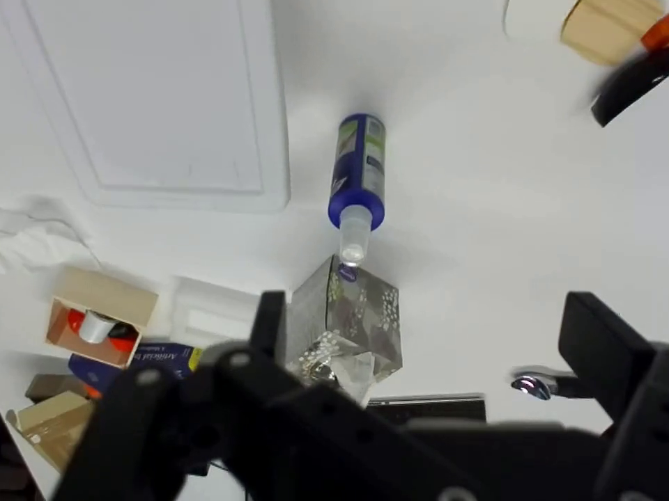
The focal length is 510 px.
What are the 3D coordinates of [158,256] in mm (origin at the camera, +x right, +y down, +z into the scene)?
(-243, 8, 704)

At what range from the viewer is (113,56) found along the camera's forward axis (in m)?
0.39

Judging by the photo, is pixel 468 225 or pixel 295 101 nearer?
pixel 295 101

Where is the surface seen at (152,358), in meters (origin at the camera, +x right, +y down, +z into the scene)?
(-0.285, 0.170, 0.798)

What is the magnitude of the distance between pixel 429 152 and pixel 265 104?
0.728 ft

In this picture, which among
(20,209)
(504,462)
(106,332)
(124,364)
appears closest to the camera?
(504,462)

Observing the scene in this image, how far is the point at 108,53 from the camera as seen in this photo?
0.39 meters

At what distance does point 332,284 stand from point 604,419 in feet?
2.01

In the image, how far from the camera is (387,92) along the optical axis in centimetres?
51.6

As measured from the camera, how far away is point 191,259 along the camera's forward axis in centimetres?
70.4

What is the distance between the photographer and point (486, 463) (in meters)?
0.09

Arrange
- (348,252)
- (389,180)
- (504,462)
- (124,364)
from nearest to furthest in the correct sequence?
(504,462), (348,252), (389,180), (124,364)

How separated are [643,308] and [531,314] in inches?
5.73

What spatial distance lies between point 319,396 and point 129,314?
2.250 ft

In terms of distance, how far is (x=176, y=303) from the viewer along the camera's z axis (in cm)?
74.8

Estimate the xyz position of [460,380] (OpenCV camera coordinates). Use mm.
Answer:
(211, 220, 862)

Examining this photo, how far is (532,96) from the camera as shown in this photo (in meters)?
0.51

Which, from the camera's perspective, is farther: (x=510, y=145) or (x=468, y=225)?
(x=468, y=225)

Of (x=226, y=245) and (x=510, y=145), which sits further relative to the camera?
(x=226, y=245)

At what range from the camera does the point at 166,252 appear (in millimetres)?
696

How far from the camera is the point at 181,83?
0.40 m

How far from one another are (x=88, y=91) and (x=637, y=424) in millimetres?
438

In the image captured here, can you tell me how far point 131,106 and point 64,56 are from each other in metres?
0.06
